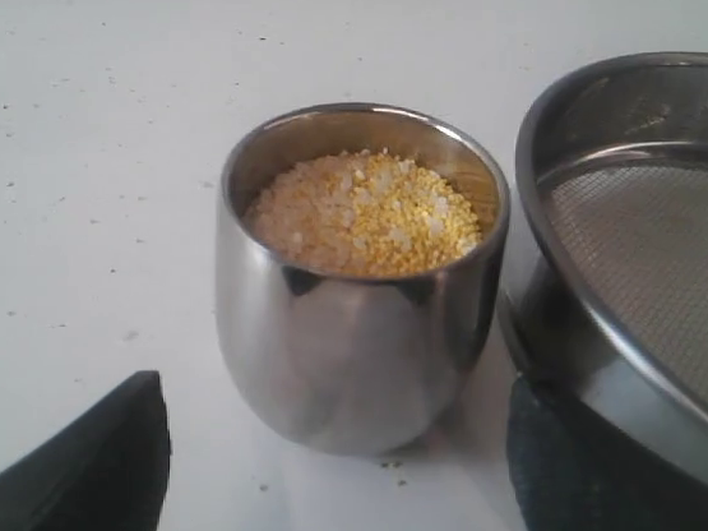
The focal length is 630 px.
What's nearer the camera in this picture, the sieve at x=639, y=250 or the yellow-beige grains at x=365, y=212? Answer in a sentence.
Between the sieve at x=639, y=250 and the yellow-beige grains at x=365, y=212, the one closer to the camera is the yellow-beige grains.

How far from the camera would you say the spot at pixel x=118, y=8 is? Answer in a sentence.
Looking through the camera, the spot at pixel x=118, y=8 is about 39.0 cm away.

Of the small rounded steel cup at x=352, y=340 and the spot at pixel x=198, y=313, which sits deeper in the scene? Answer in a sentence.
Of the small rounded steel cup at x=352, y=340 and the spot at pixel x=198, y=313, the one farther from the camera is the spot at pixel x=198, y=313.

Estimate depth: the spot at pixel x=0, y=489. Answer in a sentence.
The distance between the lens and the spot at pixel x=0, y=489 is 7.7 cm.

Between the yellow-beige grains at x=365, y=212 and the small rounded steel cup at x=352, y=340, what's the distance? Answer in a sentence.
The 3D distance between the yellow-beige grains at x=365, y=212 and the small rounded steel cup at x=352, y=340 comes to 4.3 cm.

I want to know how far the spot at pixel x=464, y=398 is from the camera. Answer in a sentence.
Measured from the camera, the spot at pixel x=464, y=398 is 20.1 cm away.

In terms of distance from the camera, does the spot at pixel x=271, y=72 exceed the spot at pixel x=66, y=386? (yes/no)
Yes.

